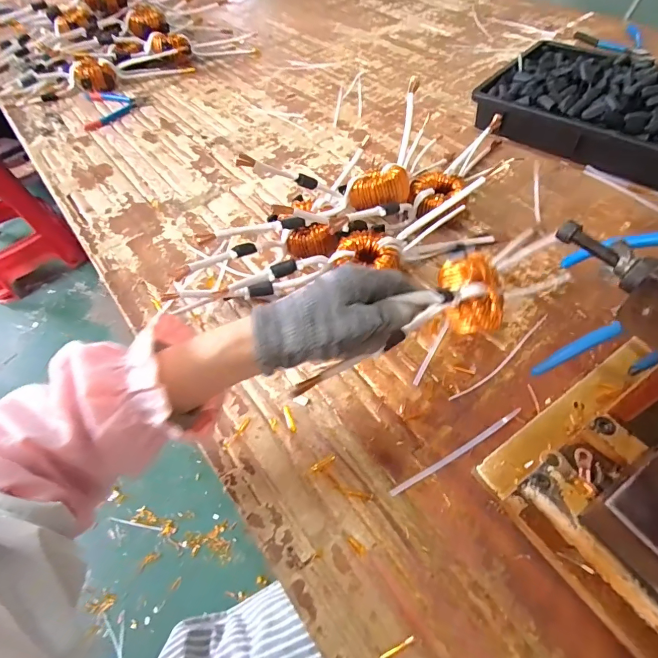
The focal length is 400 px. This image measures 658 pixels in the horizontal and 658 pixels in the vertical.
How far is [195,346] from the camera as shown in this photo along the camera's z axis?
268 millimetres

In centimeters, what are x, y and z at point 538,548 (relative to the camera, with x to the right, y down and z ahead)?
(17.2, 18.0, 32.7)

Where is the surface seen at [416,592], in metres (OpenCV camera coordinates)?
(0.072, 0.215, 0.324)

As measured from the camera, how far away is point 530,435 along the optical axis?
37.2 centimetres

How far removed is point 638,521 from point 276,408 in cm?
30.7

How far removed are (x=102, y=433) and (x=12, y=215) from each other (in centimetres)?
168.5

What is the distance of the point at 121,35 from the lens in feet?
2.708

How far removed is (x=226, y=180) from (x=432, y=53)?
1.797 ft

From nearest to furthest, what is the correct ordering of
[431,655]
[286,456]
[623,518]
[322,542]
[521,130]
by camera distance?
1. [623,518]
2. [431,655]
3. [322,542]
4. [286,456]
5. [521,130]

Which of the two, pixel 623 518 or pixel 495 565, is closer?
pixel 623 518

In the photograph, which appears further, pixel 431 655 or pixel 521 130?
pixel 521 130

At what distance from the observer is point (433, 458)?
385 mm

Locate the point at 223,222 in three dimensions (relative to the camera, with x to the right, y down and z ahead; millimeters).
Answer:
(-158, -159, 596)

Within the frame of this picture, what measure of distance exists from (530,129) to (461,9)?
55.4 cm

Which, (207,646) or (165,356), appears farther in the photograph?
(207,646)

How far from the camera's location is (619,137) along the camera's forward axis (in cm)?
55.1

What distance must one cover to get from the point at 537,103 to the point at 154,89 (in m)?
0.722

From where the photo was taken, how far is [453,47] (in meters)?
0.852

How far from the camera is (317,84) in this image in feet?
2.611

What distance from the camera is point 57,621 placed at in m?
0.216

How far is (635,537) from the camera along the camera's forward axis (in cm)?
23.4

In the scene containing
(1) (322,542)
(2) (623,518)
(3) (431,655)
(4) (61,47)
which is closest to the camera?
(2) (623,518)

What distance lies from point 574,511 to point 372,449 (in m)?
0.175
